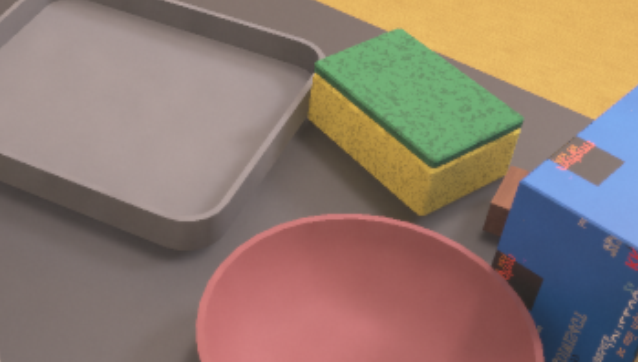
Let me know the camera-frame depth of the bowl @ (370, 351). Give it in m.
Approx. 0.432 m

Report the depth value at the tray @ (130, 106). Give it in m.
Approx. 0.532 m

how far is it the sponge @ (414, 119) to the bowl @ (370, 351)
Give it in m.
Approx. 0.116 m

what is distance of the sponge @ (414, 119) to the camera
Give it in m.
Approx. 0.492 m

